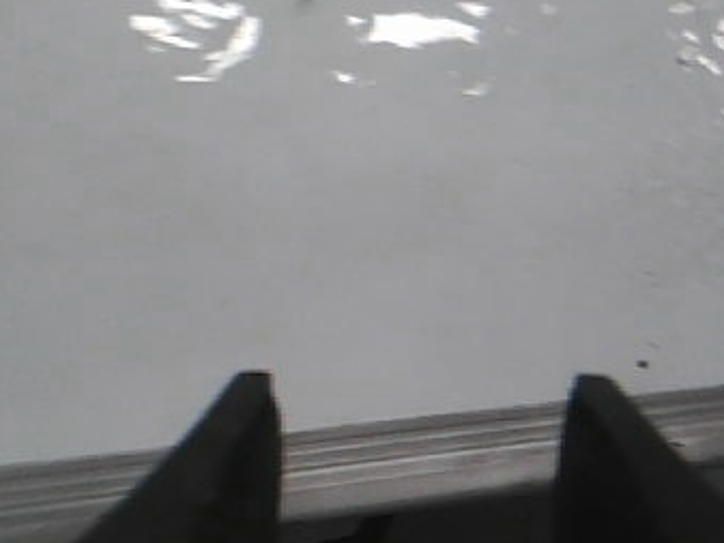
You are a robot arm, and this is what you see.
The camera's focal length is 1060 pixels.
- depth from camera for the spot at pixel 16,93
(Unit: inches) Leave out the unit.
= 7.9
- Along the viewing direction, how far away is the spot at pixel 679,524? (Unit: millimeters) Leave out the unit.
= 84
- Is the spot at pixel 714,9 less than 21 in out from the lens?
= Yes.
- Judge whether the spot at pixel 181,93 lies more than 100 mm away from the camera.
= Yes.
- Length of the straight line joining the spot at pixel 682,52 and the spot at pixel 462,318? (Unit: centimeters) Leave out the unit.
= 7.9
